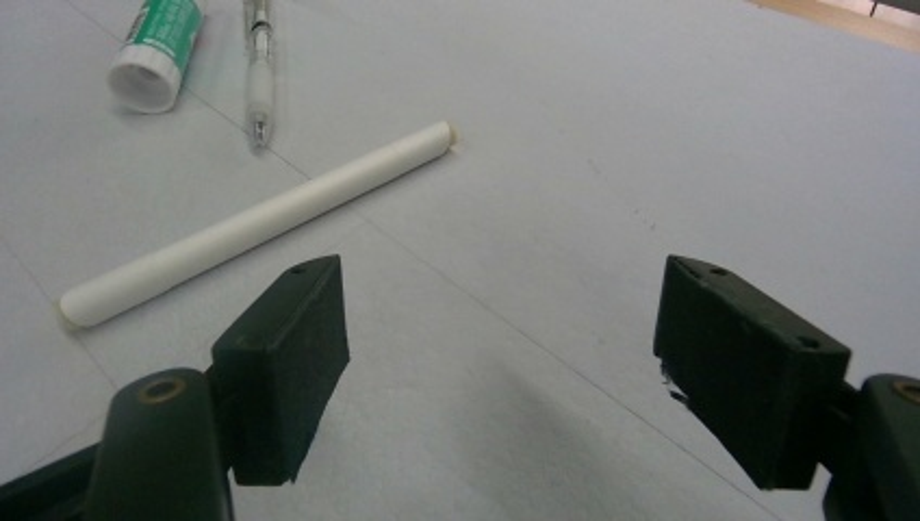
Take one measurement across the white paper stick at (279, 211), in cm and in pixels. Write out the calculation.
Actual span ≈ 14.5 cm
Edges: (63, 317), (449, 128)
Span in pixels = √((449 − 63)² + (317 − 128)²) = 430 px
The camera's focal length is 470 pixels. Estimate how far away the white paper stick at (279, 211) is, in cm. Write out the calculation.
Distance = focal length × actual span ÷ span in pixels = 470 × 14.5 ÷ 430 = 15.8 cm
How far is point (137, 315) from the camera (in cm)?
14.9
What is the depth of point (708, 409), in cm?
8.4
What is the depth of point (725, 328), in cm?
7.8
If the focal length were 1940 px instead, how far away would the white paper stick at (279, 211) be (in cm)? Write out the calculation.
Distance = focal length × actual span ÷ span in pixels = 1940 × 14.5 ÷ 430 = 65.4 cm
